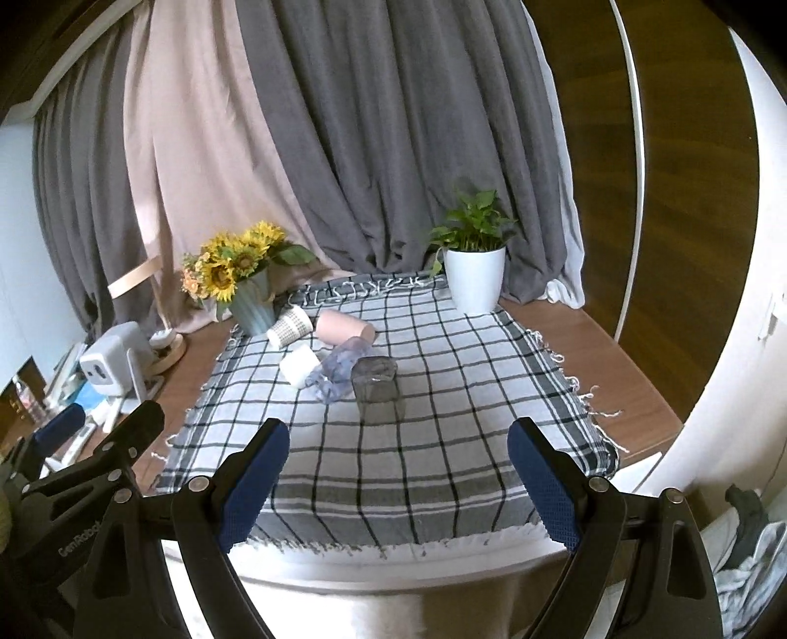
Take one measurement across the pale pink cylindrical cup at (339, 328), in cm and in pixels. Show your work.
True size ≈ 12.7 cm
Opposite edges: (315, 324), (374, 336)
Apparent size = √((374 - 315)² + (336 - 324)²) = 60 px
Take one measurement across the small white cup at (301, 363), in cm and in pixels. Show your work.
True size ≈ 7.2 cm
Opposite edges: (286, 381), (313, 351)
Apparent size = √((313 - 286)² + (381 - 351)²) = 40 px
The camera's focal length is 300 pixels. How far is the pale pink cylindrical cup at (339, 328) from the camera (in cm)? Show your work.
Distance = focal length × true size / apparent size = 300 × 12.7 / 60 = 63.5 cm
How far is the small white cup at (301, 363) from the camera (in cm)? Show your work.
Distance = focal length × true size / apparent size = 300 × 7.2 / 40 = 54.0 cm
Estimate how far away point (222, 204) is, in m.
0.665
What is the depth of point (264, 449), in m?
0.087
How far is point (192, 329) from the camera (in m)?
0.836
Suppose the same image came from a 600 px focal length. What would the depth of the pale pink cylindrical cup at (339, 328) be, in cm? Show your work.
Distance = focal length × true size / apparent size = 600 × 12.7 / 60 = 127.0 cm
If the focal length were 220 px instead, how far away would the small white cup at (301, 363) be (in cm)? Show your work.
Distance = focal length × true size / apparent size = 220 × 7.2 / 40 = 39.6 cm
